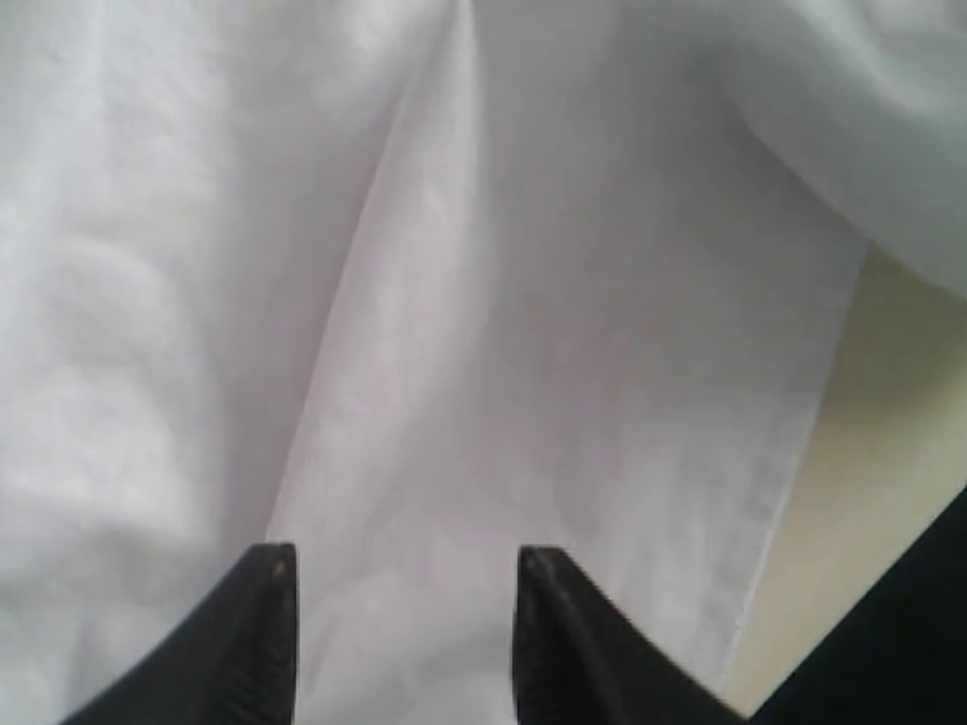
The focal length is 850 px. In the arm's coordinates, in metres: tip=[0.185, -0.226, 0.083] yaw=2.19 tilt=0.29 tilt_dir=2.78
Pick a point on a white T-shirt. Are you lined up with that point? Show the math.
White T-shirt: at (114, 349)
Going straight down, the gripper lands at: (321, 434)
Gap right in the picture ≈ -0.047 m
Gap up in the picture ≈ 0.022 m
Picture right, in the arm's axes = (cos(yaw), sin(yaw)) = (cos(2.19), sin(2.19)) = (-0.580, 0.814)
Picture up, in the arm's axes = (-sin(yaw), cos(yaw)) = (-0.814, -0.580)
Move = gap right * picture right + gap up * picture up = -0.047 * (-0.580, 0.814) + 0.022 * (-0.814, -0.580) = (0.009, -0.051) m
Goal = tip + move = (0.185, -0.226) + (0.009, -0.051) = (0.194, -0.277) m
Length of the move = sqrt(0.009^2 + (-0.051)^2) = 0.052 m
Lined up (within 0.02 m)? 0.052 >= 0.02, so no
